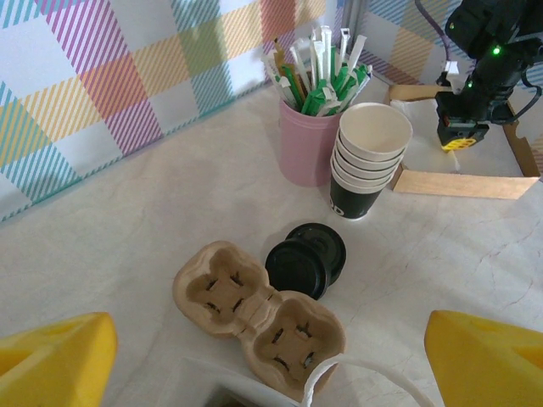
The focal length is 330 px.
| the cardboard cup carrier @ (255, 314) horizontal side vs hand | left |
| the cardboard cup carrier @ (255, 314) depth estimate (metres) | 0.390 |
